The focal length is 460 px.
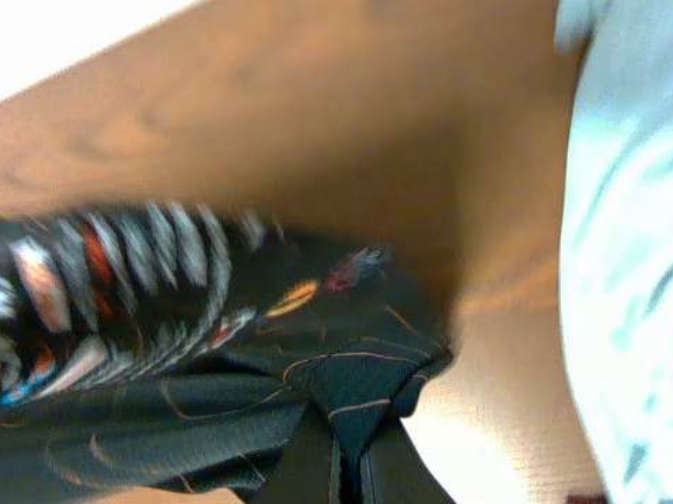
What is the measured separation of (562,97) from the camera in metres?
0.317

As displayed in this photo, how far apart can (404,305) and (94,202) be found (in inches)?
13.34

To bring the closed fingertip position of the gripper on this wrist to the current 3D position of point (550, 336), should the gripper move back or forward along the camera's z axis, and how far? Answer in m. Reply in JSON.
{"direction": "forward", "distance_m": 0.212}

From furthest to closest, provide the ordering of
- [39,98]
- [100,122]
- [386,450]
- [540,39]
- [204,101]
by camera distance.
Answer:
[39,98] → [100,122] → [204,101] → [540,39] → [386,450]

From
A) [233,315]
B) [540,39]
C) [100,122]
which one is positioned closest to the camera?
[540,39]

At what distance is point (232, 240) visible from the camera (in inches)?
15.89

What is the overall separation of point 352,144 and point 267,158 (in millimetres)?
80

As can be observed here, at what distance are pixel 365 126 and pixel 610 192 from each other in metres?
0.186

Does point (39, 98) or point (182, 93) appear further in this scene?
point (39, 98)

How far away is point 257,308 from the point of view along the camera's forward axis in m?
0.388

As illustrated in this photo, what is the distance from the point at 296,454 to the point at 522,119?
12.69 inches

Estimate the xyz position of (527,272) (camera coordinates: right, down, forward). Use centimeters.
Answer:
(13.4, 1.4, 31.5)

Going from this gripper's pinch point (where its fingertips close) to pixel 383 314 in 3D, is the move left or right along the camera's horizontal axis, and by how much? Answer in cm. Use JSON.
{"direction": "right", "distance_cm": 3.4}

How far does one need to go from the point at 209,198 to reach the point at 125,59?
0.193 meters

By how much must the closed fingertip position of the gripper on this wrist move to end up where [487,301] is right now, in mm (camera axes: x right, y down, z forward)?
(106, 1, 229)

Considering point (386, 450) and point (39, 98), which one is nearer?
point (386, 450)

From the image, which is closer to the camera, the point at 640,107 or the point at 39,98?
the point at 640,107

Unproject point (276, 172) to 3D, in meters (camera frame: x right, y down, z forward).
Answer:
(-0.051, -0.069, 0.396)

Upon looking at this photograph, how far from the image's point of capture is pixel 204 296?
1.341 feet

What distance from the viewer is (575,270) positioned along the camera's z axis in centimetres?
30.4

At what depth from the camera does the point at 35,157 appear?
0.512 metres

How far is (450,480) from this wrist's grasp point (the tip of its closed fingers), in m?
0.272

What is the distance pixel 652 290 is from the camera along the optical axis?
28.5 centimetres

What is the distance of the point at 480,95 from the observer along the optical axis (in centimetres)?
33.9

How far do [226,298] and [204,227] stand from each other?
0.228 ft

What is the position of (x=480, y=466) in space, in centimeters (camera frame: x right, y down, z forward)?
(10.1, 15.0, 31.5)

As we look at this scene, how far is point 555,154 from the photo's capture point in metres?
0.315
